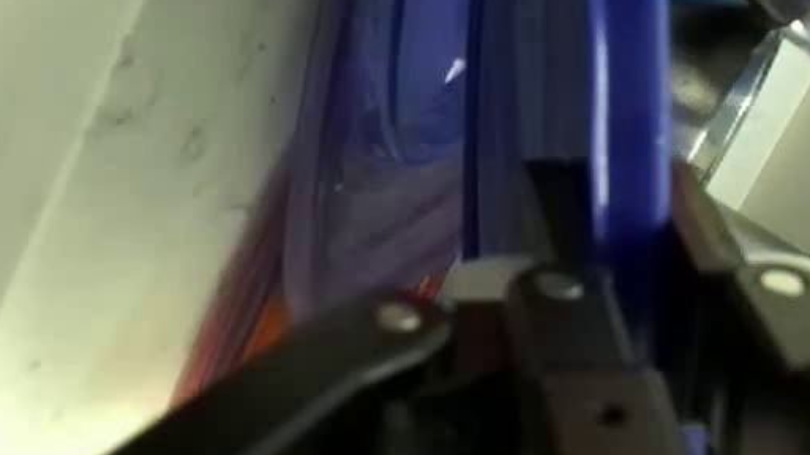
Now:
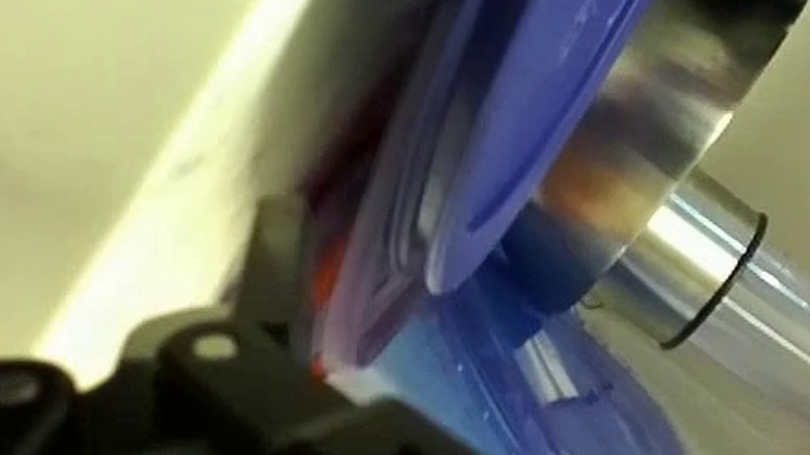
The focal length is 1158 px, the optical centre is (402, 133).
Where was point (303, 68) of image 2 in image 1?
[210, 54]
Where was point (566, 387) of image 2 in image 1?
hidden
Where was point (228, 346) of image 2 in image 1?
on the gripper
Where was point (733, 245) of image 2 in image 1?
hidden
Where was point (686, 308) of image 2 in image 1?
hidden
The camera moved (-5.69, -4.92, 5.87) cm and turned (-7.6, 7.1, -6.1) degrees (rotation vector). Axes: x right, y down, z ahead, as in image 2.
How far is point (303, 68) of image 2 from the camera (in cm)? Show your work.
Same point in image 1: (210, 54)
Lens distortion: small
Without the rotation = (210, 54) rotated by (7.6, -7.1, 6.1) degrees = (72, -136)
Parallax in x = 72 - 303 = -231 px
Pixels from centre = 72 - 402 = -330 px
Depth = (focal length * move right - pixels from centre * move ahead) / parallax = (1158 * (-5.69) - (-330) * 5.87) / (-231) = (-6589.02 - (-1937.1)) / (-231) = -4651.92 / (-231) = 20.1 cm
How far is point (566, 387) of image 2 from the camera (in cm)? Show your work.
Same point in image 1: hidden, so can't triangulate
Estimated depth ≈ 56.0 cm
